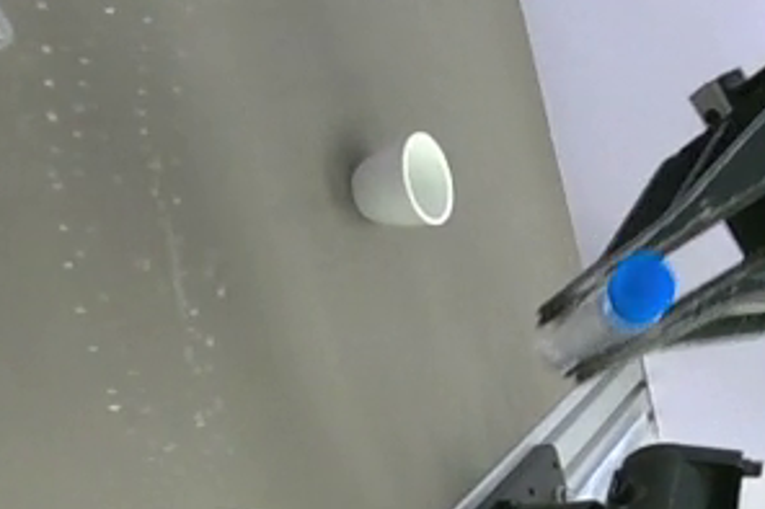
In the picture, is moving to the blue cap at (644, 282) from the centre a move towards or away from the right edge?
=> towards
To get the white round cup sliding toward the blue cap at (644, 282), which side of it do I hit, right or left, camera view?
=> left
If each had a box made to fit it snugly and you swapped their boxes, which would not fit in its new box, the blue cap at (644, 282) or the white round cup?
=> the white round cup
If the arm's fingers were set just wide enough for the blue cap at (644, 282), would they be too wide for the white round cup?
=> no
